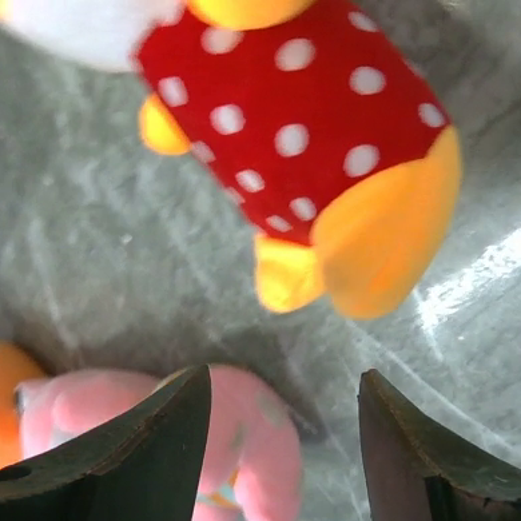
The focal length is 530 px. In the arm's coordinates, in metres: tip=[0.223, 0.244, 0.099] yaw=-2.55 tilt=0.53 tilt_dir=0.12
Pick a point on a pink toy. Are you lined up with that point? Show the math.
Pink toy: at (251, 477)
Where the gripper would land: (393, 247)
Error right in the image ≈ -0.042 m
Error up in the image ≈ -0.113 m
Image right, in the arm's axes = (cos(yaw), sin(yaw)) = (cos(-2.55), sin(-2.55)) = (-0.830, -0.558)
Image up, in the arm's axes = (-sin(yaw), cos(yaw)) = (0.558, -0.830)
Move = error right × image right + error up × image up = -0.042 × (-0.830, -0.558) + (-0.113) × (0.558, -0.830) = (-0.028, 0.117) m
Target = tip + move = (0.223, 0.244) + (-0.028, 0.117) = (0.195, 0.361) m
Length of the move = √((-0.028)² + 0.117²) = 0.120 m
Lined up (within 0.02 m)? 0.120 ≥ 0.02, so no
